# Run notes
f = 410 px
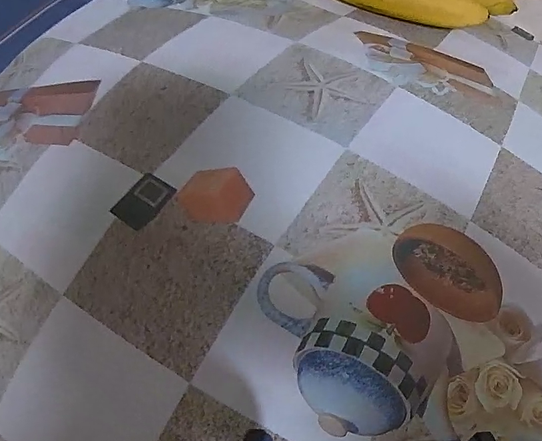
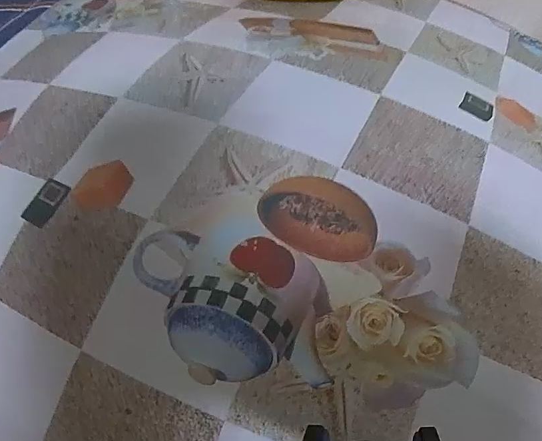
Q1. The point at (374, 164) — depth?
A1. 7.6 inches

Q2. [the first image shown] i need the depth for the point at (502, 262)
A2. 6.4 inches

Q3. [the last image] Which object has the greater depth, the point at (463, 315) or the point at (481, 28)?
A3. the point at (481, 28)

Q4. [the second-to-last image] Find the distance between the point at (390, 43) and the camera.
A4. 9.6 inches

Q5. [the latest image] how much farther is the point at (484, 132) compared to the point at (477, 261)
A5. 1.8 inches

